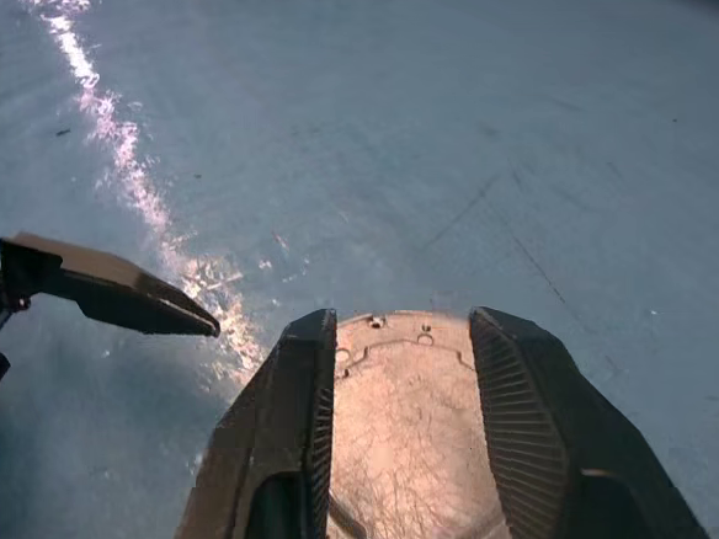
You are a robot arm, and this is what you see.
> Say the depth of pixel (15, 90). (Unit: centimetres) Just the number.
34.6
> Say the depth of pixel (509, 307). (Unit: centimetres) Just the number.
21.4
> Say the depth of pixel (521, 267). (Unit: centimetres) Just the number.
22.8
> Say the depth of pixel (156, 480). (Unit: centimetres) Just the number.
16.7
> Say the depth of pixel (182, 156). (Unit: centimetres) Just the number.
28.9
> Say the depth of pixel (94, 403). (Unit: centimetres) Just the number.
18.6
